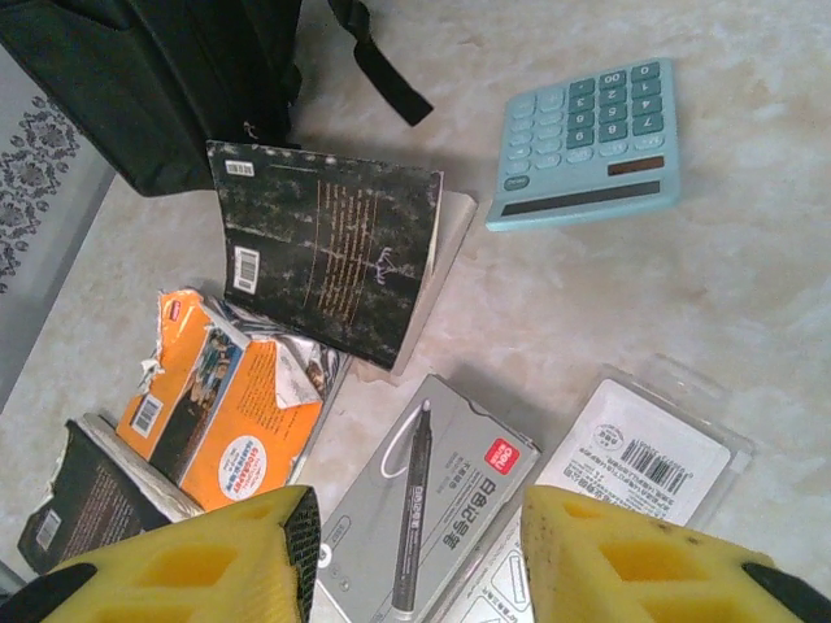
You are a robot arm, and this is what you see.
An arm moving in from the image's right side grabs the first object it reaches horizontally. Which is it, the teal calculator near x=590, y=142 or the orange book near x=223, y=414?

The teal calculator.

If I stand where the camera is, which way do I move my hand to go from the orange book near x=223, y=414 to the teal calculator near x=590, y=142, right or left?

Right.

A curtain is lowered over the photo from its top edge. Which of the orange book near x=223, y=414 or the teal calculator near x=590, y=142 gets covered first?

The teal calculator.

